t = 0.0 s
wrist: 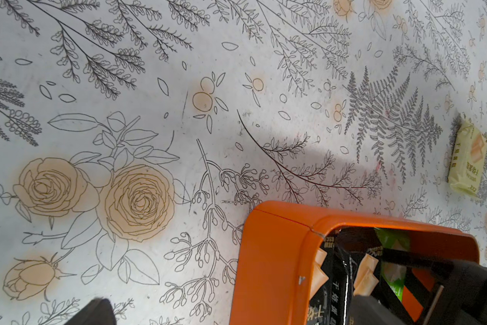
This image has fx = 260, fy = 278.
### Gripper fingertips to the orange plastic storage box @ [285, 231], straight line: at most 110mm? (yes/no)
yes

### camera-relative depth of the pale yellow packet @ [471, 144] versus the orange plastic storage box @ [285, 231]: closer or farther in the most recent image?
farther

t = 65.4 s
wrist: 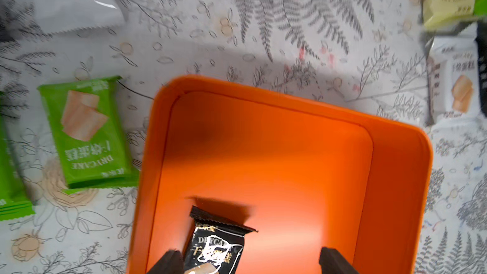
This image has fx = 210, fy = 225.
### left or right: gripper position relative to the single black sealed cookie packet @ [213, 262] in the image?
right

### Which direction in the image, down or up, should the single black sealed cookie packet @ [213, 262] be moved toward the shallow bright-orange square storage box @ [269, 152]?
up

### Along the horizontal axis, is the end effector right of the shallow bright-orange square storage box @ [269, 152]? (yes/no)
no

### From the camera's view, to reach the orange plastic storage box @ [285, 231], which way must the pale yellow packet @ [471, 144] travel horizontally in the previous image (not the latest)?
left

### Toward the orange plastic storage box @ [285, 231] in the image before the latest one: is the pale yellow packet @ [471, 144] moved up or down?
down

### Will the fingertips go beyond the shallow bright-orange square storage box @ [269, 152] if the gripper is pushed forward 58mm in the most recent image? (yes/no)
no

